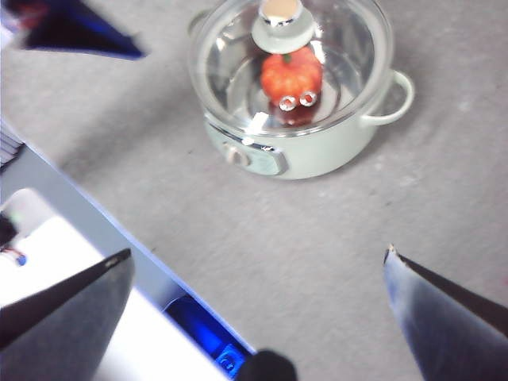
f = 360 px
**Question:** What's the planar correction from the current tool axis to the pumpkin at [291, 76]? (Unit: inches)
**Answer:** right by 1.6 in, up by 1.7 in

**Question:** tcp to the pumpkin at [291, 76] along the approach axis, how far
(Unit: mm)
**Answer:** 349 mm

